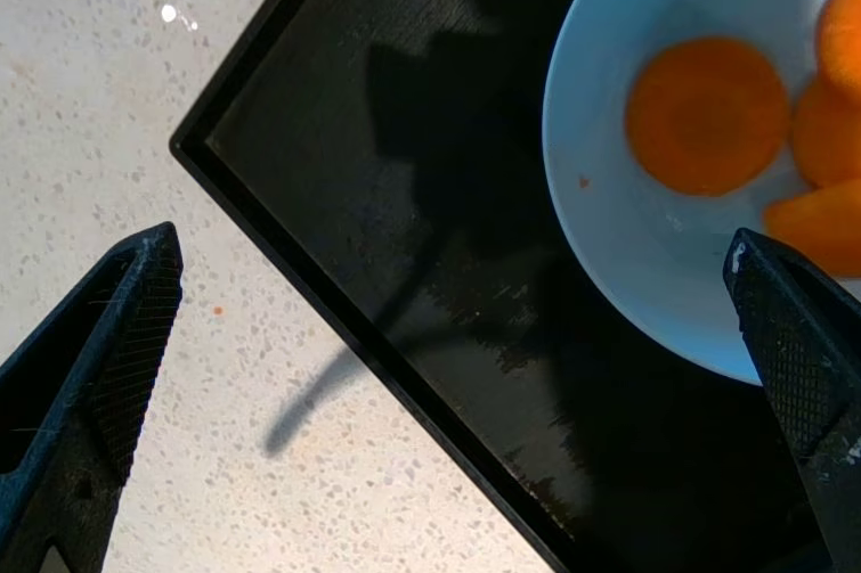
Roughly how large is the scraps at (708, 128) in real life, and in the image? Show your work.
True size ≈ 4.0 cm
Edges: (687, 41), (725, 192)
Size in pixels = sqrt((725 - 687)^2 + (192 - 41)^2) = 156 px
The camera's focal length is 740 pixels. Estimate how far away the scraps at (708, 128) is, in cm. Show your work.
Depth = focal length * true size / size in pixels = 740 * 4.0 / 156 = 19.0 cm
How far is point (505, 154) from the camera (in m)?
0.236
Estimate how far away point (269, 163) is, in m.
0.270
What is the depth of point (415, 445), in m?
0.289
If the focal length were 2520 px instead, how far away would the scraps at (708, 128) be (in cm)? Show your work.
Depth = focal length * true size / size in pixels = 2520 * 4.0 / 156 = 64.6 cm
